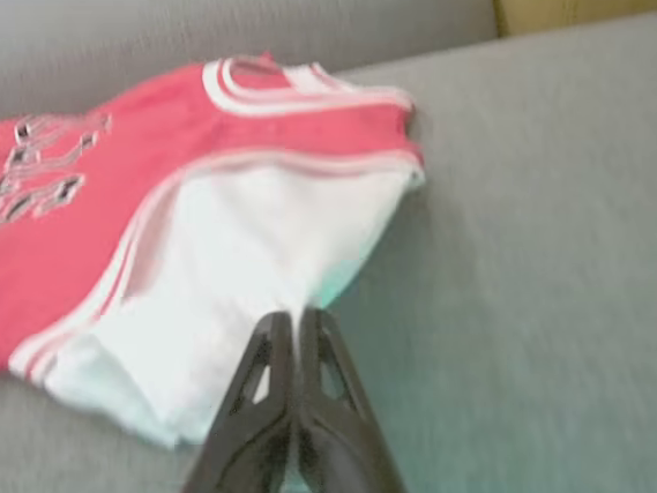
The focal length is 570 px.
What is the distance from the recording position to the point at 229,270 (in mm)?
156

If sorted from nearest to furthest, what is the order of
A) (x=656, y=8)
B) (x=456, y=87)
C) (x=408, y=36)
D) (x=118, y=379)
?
(x=118, y=379), (x=456, y=87), (x=656, y=8), (x=408, y=36)

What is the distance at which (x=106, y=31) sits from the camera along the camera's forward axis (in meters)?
0.417

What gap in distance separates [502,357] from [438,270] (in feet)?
0.123

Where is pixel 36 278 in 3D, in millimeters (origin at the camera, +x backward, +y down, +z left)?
(-198, 12, 104)

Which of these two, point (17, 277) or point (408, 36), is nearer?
point (17, 277)

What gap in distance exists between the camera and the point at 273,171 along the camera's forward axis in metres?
0.179

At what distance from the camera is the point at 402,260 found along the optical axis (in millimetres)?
209

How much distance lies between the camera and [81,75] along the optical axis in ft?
1.378

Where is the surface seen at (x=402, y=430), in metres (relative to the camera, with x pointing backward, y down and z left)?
(-0.172, 0.054, -0.022)

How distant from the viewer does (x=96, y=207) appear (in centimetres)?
21.3

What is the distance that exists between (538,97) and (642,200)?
68 mm

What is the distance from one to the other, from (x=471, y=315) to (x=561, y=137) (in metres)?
0.094

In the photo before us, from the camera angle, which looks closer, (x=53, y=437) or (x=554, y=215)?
(x=53, y=437)

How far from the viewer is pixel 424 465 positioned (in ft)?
0.541

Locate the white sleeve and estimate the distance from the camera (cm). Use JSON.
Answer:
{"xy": [228, 278], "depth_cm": 15.5}

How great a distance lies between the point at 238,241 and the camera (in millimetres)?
161
